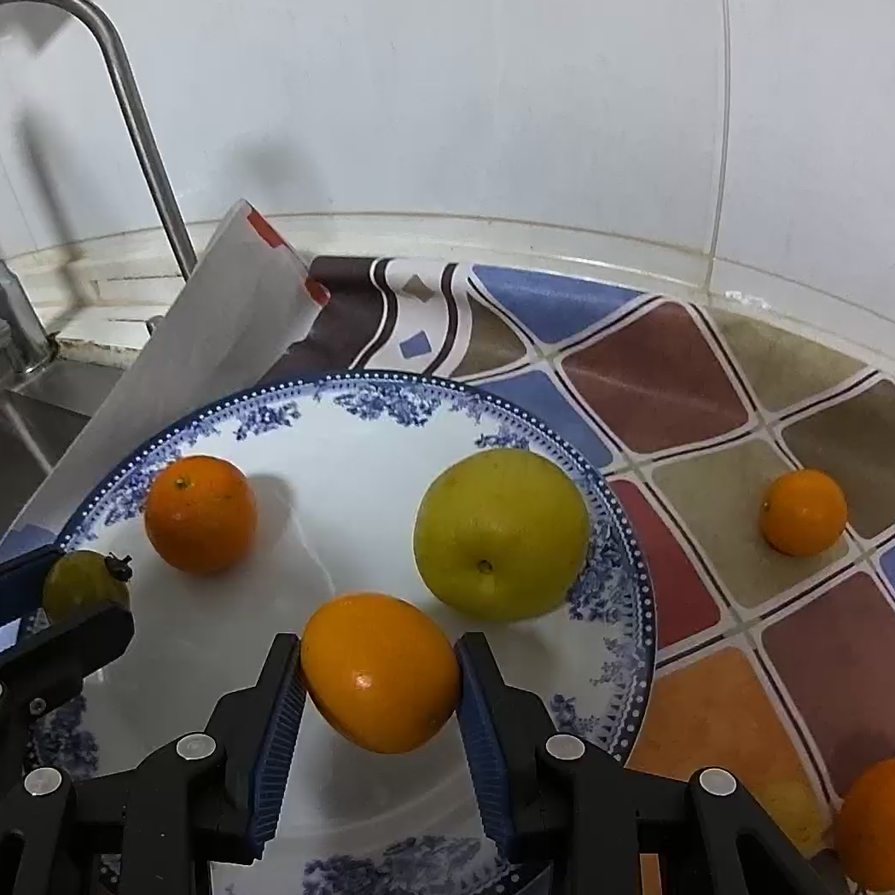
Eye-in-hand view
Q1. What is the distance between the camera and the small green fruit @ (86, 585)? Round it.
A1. 13 centimeters.

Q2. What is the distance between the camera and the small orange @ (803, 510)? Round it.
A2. 14 centimeters.

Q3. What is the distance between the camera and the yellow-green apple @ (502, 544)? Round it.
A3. 13 centimeters.

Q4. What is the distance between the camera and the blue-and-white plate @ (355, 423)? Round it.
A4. 22 centimeters.

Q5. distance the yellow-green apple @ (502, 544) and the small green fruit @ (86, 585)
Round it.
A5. 11 centimeters.

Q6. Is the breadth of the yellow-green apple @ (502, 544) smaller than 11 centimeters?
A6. Yes.

